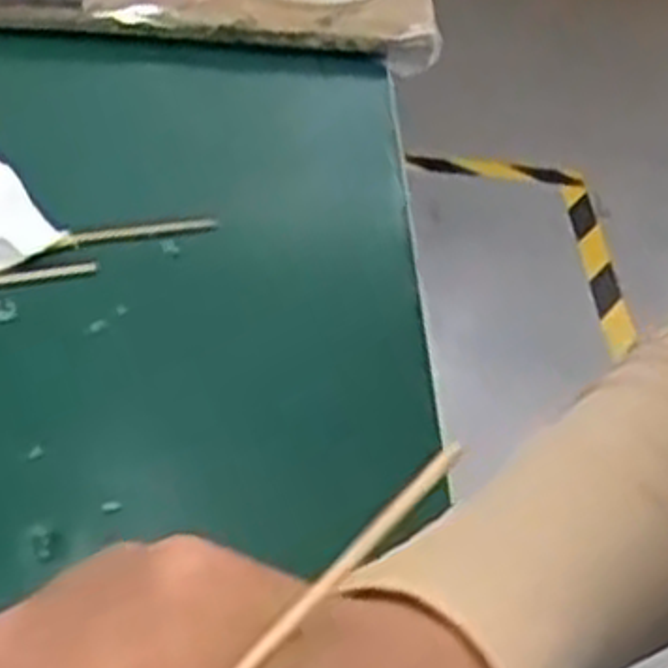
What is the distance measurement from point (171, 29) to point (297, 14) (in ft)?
0.186

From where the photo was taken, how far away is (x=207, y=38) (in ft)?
1.960

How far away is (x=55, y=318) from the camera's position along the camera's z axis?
17.49 inches

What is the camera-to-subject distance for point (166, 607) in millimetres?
207

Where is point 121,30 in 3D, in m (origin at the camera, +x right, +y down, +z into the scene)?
(-0.096, -0.137, 0.595)

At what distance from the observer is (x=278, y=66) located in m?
0.601

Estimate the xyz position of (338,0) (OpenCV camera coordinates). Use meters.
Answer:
(0.002, -0.151, 0.608)

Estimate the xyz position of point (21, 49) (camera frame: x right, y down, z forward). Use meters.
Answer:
(-0.138, -0.126, 0.581)

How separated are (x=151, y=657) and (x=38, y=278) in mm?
268

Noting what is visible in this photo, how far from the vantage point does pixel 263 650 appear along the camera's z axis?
0.211 metres

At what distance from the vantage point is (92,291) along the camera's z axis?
45.4 cm

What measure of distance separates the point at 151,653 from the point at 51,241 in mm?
279

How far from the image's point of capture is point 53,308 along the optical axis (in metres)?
0.446

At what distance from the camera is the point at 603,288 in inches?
73.65

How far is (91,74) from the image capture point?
58.5 centimetres
